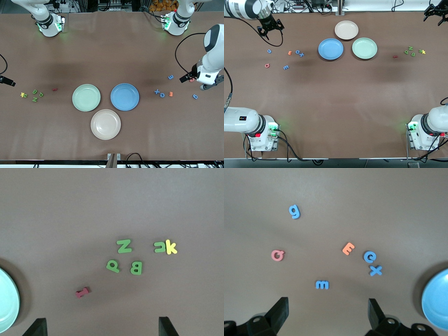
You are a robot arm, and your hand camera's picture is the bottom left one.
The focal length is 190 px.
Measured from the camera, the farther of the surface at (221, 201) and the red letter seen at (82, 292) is the red letter seen at (82, 292).
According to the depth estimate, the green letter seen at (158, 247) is 42.8 centimeters from the camera.
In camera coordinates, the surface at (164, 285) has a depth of 44.4 centimeters.
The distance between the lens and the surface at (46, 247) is 45.8 centimeters.
